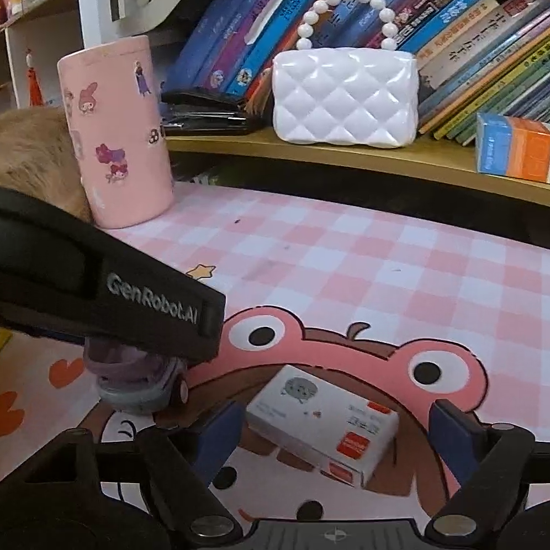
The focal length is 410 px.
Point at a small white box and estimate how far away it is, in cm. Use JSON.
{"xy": [323, 427], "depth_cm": 15.1}
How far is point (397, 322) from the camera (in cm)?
21.9
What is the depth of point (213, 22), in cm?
37.1
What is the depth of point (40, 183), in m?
0.294
